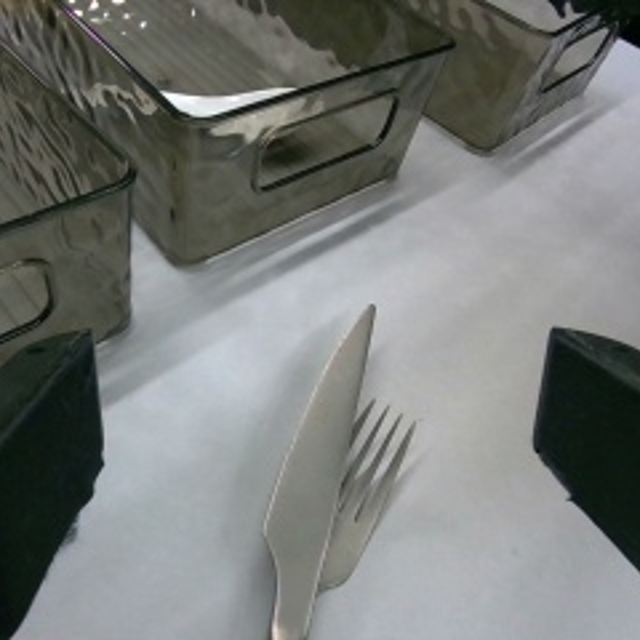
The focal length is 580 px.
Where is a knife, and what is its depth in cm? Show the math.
Location: (305, 500)
Edges: (284, 464), (341, 477)
Apparent size = √((341 - 284)² + (477 - 464)²) = 58 px
True size ≈ 2.0 cm
Distance from the camera = focal length × true size / apparent size = 580 × 2.0 / 58 = 20.0 cm
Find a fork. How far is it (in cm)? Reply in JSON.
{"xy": [364, 500], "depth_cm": 20.5}
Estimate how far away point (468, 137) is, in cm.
35.3
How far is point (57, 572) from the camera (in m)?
0.17
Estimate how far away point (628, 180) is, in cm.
36.6
